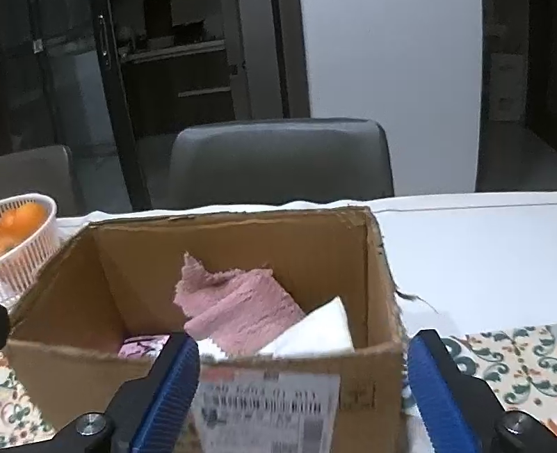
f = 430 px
Operator: From the camera's point of view, is the point at x=551, y=44 or the point at x=123, y=30 farther away?
Robot: the point at x=123, y=30
Operator: closest to cam between the point at x=406, y=51 and the point at x=171, y=78?
Robot: the point at x=406, y=51
Operator: Which one is more in the foreground, the point at x=339, y=305 or the point at x=555, y=140?
Robot: the point at x=339, y=305
Operator: Judging from the image, how far is the point at x=171, y=78 from the point at x=266, y=6?
Robot: 2.13 m
Operator: the depth at the point at x=266, y=6?
Robot: 1.34 m
Operator: how far between the point at x=555, y=140 and the point at x=339, y=305
Robot: 3.11 m
